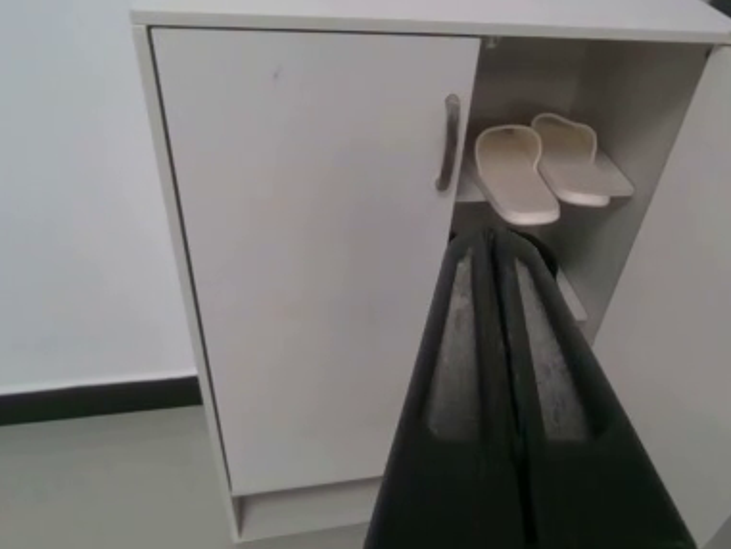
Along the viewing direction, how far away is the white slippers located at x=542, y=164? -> 63.3 cm.
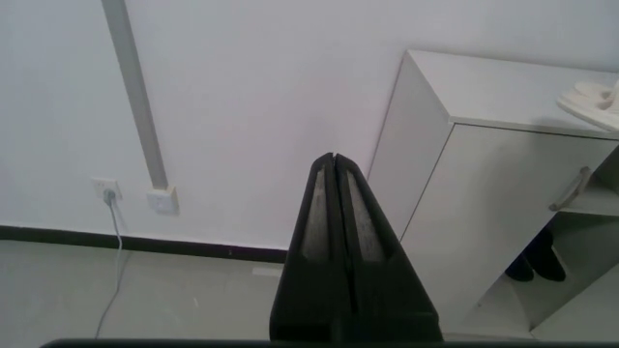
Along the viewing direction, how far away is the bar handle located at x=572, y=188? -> 44.4 cm.
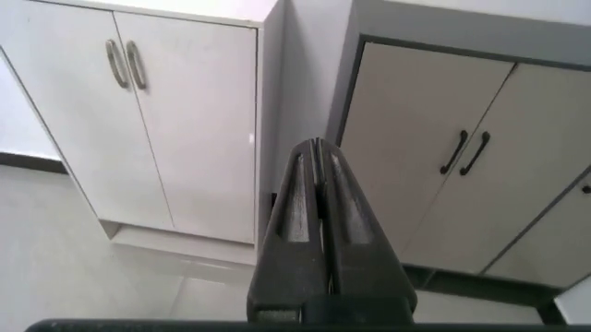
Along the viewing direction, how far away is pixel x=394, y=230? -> 83.3 cm.
